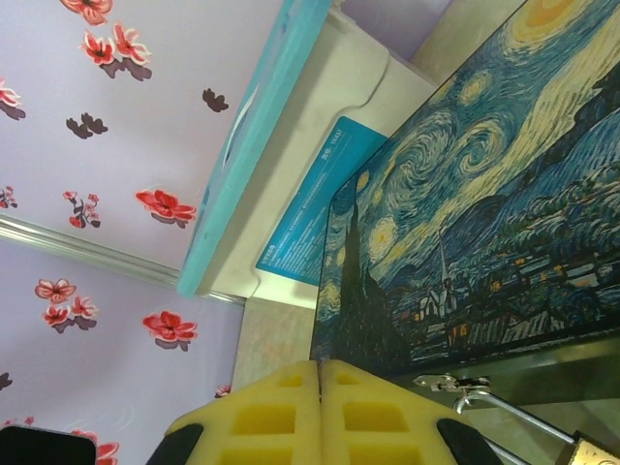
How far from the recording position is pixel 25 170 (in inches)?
27.57

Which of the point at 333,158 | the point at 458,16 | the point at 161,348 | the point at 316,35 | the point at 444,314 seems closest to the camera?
the point at 444,314

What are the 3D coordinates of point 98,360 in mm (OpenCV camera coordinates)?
(-421, 251, 734)

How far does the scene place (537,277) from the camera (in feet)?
0.444

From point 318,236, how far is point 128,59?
1.357 feet

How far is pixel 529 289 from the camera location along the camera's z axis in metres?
0.137

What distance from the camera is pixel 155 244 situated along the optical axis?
840mm

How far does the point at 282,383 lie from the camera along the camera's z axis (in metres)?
0.078

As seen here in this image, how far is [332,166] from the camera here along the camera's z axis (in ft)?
1.092

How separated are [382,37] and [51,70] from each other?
0.492 m

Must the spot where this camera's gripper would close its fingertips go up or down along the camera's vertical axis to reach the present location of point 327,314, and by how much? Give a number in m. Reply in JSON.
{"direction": "down", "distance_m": 0.023}

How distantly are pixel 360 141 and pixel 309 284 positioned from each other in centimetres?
17.6

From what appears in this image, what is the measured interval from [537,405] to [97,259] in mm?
875

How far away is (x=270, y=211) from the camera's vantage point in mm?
355

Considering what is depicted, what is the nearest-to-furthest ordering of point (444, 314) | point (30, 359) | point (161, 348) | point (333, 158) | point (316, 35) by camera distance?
point (444, 314) → point (316, 35) → point (333, 158) → point (30, 359) → point (161, 348)

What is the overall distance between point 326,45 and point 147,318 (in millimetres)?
749

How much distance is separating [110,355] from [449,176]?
0.778 m

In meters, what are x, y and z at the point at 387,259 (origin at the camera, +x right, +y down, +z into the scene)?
(0.046, 0.016, 0.232)

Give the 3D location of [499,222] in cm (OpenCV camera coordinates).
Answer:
(8.0, -0.5, 16.0)

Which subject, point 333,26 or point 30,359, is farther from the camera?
point 30,359

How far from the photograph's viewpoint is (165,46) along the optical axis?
53.3cm

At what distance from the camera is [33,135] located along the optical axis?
64.8 centimetres

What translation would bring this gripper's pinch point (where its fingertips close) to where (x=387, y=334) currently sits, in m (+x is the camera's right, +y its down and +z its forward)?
(0.039, 0.019, 0.112)

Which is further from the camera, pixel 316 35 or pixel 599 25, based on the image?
pixel 316 35

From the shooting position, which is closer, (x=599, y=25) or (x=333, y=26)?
(x=599, y=25)

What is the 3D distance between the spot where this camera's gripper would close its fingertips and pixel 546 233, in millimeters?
102

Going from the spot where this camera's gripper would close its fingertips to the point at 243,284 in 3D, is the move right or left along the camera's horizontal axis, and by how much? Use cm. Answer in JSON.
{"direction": "left", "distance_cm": 7.5}
